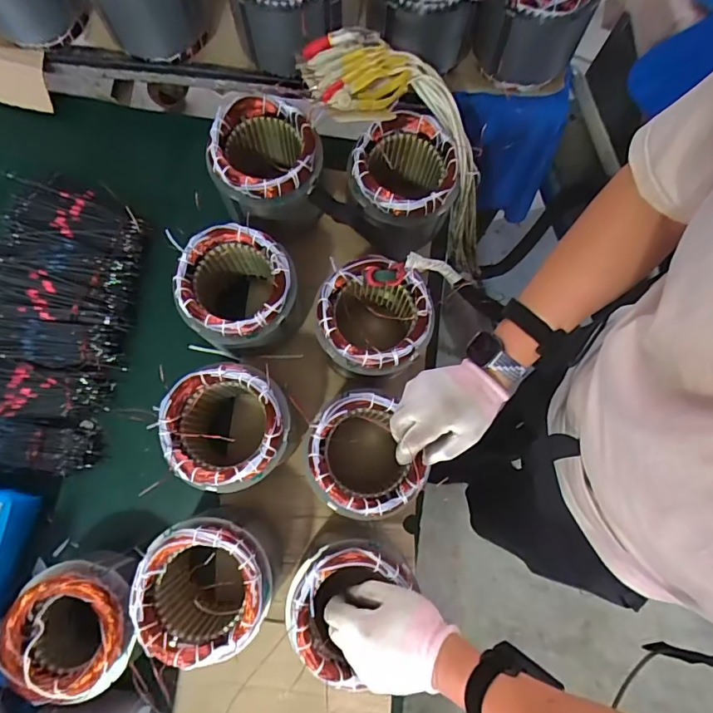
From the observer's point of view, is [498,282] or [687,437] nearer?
[687,437]

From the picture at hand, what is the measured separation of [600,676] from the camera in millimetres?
1380

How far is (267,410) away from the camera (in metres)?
0.56

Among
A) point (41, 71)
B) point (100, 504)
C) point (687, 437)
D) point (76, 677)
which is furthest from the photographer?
point (41, 71)

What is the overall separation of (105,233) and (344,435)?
0.48m

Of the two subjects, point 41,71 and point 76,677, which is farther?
point 41,71

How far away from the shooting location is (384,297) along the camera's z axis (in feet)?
2.31

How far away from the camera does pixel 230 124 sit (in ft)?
2.11

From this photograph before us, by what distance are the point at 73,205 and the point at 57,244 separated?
0.255 ft

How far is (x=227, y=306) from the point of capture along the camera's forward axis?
2.631ft

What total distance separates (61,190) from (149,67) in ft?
0.79

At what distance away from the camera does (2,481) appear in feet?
2.19

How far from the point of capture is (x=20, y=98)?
0.80 metres

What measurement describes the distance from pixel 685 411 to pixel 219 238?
0.52 meters

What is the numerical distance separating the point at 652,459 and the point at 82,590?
1.947 feet

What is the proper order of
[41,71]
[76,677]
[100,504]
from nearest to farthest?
[76,677]
[100,504]
[41,71]

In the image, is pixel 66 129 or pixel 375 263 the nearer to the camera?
pixel 375 263

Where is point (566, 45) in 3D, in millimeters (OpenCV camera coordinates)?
(299, -443, 677)

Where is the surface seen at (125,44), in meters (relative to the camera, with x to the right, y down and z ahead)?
(-0.355, -0.479, 0.730)

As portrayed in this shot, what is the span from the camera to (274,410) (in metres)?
0.56

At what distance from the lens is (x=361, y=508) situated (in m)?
0.54

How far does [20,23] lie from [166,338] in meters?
0.53

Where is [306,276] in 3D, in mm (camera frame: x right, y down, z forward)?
(-80, -127, 753)
